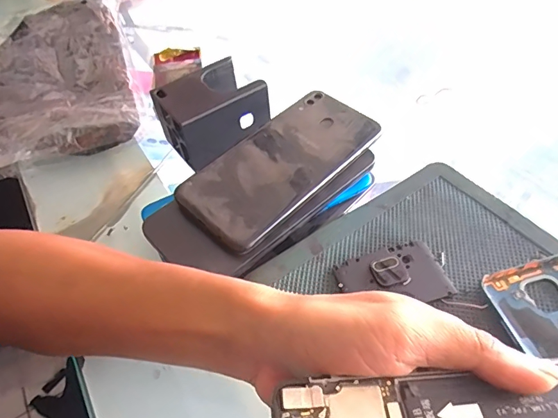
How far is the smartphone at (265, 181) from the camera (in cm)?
30.5
